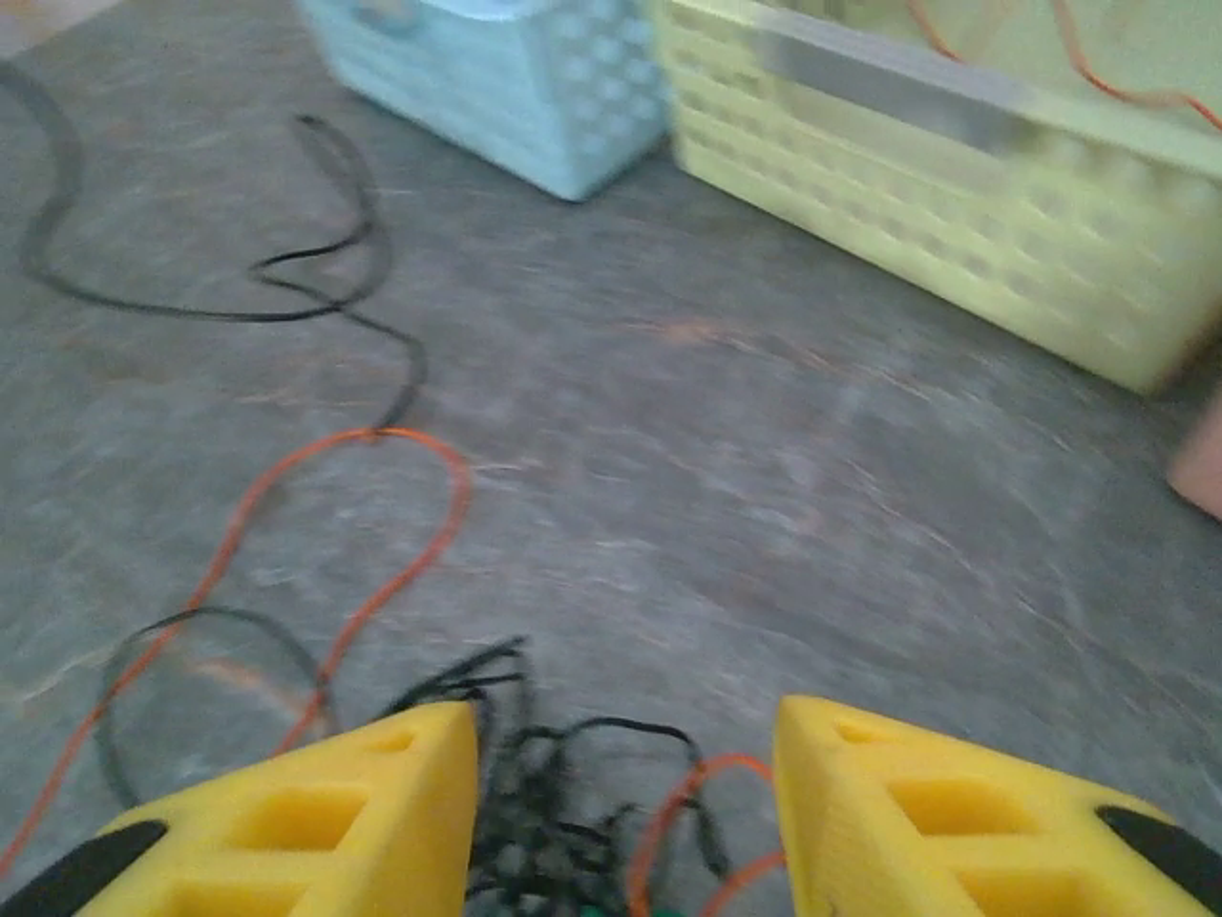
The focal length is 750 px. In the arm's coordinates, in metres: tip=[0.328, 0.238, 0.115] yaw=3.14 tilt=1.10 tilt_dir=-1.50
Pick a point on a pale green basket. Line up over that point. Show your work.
Pale green basket: at (1072, 228)
Where the gripper would land: (683, 856)
Error right in the picture ~ 0.113 m
Error up in the picture ~ 0.134 m
Picture right, in the arm's axes = (cos(yaw), sin(yaw)) = (cos(3.14), sin(3.14)) = (-1.000, 0.002)
Picture up, in the arm's axes = (-sin(yaw), cos(yaw)) = (-0.002, -1.000)
Move = error right * picture right + error up * picture up = 0.113 * (-1.000, 0.002) + 0.134 * (-0.002, -1.000) = (-0.113, -0.134) m
New position = tip + move = (0.328, 0.238) + (-0.113, -0.134) = (0.215, 0.104) m
Distance to move = sqrt((-0.113)**2 + (-0.134)**2) = 0.175 m
Lined up to begin with (within 0.02 m)? 0.175 >= 0.02, so no
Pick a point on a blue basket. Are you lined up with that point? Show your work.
Blue basket: at (548, 86)
Where the gripper would land: (683, 856)
Error right in the picture ~ -0.030 m
Error up in the picture ~ 0.235 m
Picture right, in the arm's axes = (cos(yaw), sin(yaw)) = (cos(3.14), sin(3.14)) = (-1.000, 0.002)
Picture up, in the arm's axes = (-sin(yaw), cos(yaw)) = (-0.002, -1.000)
Move = error right * picture right + error up * picture up = -0.030 * (-1.000, 0.002) + 0.235 * (-0.002, -1.000) = (0.030, -0.235) m
New position = tip + move = (0.328, 0.238) + (0.030, -0.235) = (0.358, 0.003) m
Distance to move = sqrt(0.030**2 + (-0.235)**2) = 0.237 m
Lined up (within 0.02 m)? 0.237 >= 0.02, so no
